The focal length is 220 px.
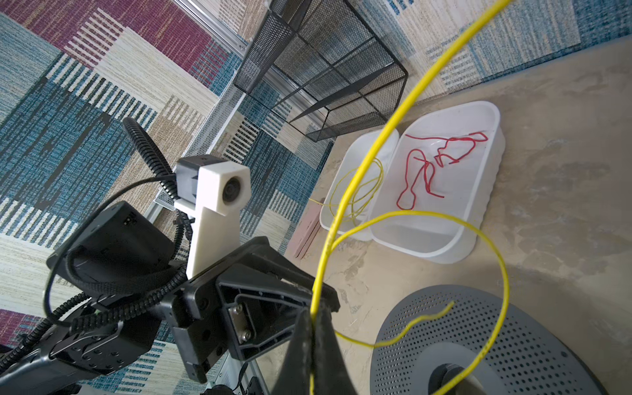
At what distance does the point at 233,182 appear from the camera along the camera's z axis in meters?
0.165

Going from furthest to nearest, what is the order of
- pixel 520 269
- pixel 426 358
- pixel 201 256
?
pixel 520 269, pixel 426 358, pixel 201 256

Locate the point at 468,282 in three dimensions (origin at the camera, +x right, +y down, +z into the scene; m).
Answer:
(0.212, 0.112, 0.302)

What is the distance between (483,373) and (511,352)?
3.1 cm

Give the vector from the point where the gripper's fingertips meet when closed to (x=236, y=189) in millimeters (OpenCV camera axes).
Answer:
(-57, -54, 74)

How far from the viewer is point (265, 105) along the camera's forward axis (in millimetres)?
770

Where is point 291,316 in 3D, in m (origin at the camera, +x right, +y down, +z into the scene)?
(-0.015, 0.081, 0.159)

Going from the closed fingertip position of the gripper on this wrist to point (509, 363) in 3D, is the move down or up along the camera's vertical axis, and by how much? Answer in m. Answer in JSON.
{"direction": "down", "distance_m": 0.087}

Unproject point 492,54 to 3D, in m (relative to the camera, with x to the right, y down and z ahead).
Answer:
(0.333, -0.242, 0.409)

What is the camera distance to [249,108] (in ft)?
2.443

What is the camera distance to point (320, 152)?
884 millimetres

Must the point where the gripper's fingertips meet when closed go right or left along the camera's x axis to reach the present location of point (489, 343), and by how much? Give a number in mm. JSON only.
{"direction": "right", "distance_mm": 167}

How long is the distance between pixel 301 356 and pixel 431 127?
0.449 metres

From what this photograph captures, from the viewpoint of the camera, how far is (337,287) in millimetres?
483

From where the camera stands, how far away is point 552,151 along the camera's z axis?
29.6cm

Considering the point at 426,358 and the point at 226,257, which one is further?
the point at 426,358

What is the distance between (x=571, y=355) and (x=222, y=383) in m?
0.793

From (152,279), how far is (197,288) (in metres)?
0.073

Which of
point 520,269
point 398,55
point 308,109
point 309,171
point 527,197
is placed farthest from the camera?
point 309,171

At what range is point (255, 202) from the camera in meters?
0.767

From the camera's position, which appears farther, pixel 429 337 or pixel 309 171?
pixel 309 171

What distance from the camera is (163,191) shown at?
597 millimetres

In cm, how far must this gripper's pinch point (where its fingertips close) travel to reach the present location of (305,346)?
2.4

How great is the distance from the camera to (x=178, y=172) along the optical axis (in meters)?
0.162

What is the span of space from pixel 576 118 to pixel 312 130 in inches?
26.99

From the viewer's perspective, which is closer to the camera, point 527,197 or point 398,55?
point 527,197

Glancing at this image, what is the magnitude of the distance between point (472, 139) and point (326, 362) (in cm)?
43.7
